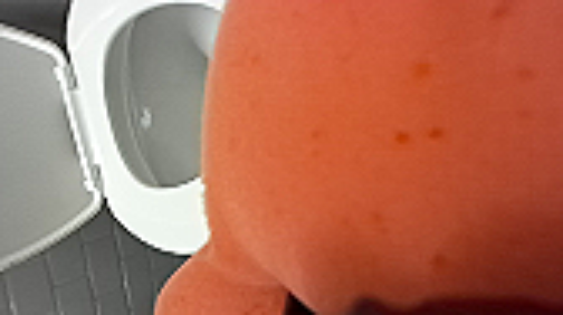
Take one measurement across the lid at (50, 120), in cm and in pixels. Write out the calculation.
Actual span ≈ 31.2 cm
Opposite edges: (50, 45), (50, 242)
Span in pixels = 242 − 45 = 197 px
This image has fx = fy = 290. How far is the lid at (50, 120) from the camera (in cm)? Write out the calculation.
Distance = focal length × actual span ÷ span in pixels = 290 × 31.2 ÷ 197 = 45.9 cm
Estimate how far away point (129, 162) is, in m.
0.450
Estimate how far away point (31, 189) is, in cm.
44.8
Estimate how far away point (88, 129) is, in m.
0.474
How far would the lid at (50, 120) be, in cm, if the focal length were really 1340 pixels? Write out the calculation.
Distance = focal length × actual span ÷ span in pixels = 1340 × 31.2 ÷ 197 = 212.2 cm
